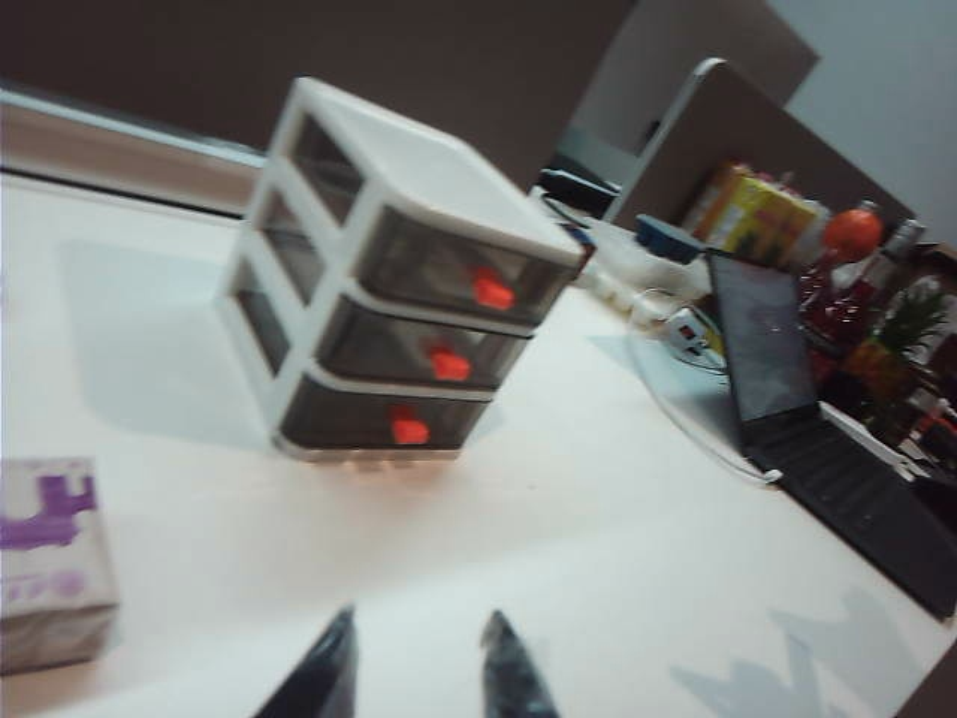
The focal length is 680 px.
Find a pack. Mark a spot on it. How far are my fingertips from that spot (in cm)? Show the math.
Where the fingertips would meet: pixel (424, 633), depth ≈ 9.5 cm
Pack: pixel (48, 561), depth ≈ 22.5 cm
Ahead = object depth - fingertip depth = 22.5 - 9.5 = 13.0 cm
Right of the fingertips ≈ -13.7 cm
Down from the fingertips ≈ 2.9 cm
Straight-line distance = sqrt(ahead^2 + right^2 + down^2) = sqrt(13.0^2 + (-13.7)^2 + 2.9^2) = 19.1 cm
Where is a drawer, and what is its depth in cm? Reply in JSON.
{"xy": [405, 286], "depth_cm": 33.9}
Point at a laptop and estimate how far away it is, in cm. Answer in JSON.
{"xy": [808, 406], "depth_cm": 87.1}
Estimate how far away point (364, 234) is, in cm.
31.7
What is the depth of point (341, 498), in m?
0.365
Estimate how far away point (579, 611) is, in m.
0.383
